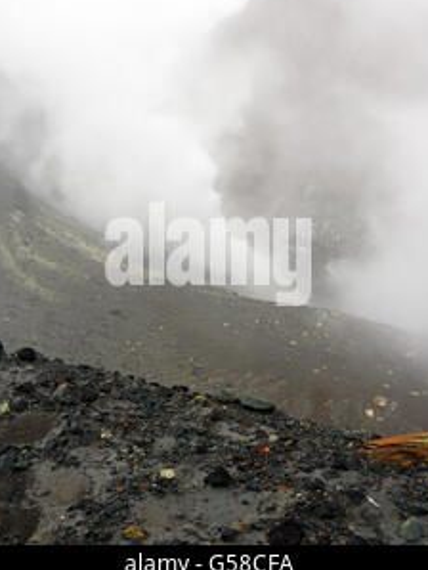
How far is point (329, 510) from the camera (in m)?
4.79
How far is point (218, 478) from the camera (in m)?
5.31
